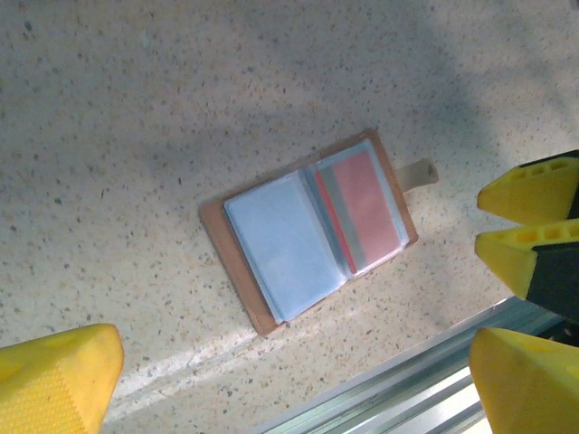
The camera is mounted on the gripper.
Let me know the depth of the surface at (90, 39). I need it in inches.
8.7 inches
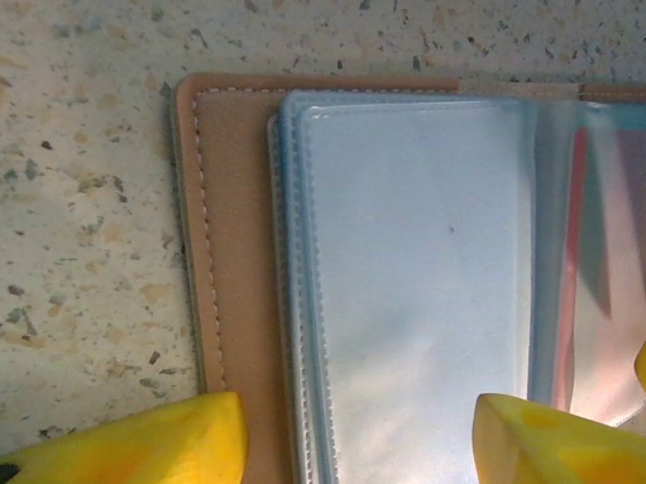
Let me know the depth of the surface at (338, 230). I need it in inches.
3.5 inches
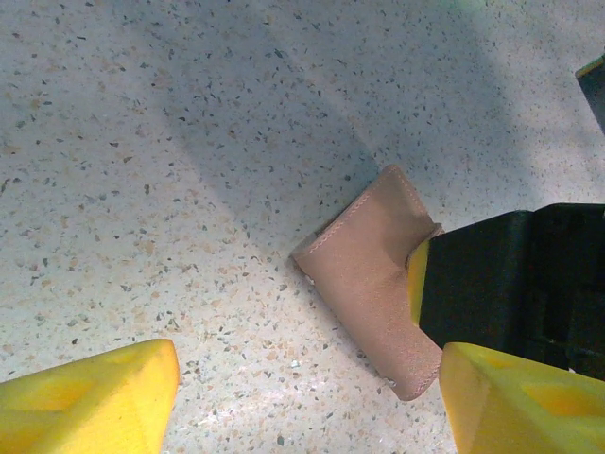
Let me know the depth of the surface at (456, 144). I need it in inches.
9.9 inches
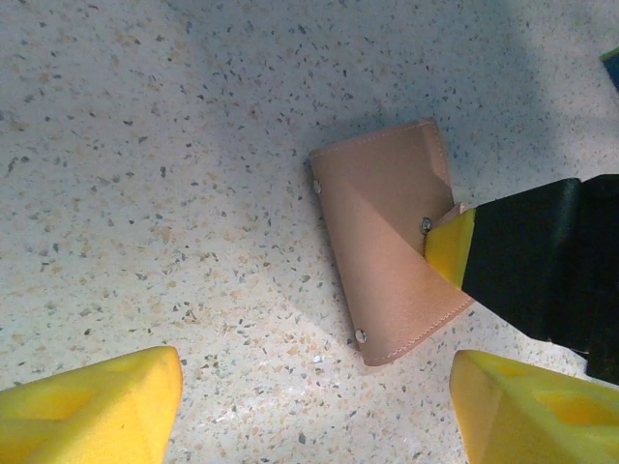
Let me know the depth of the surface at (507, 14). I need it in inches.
10.2 inches
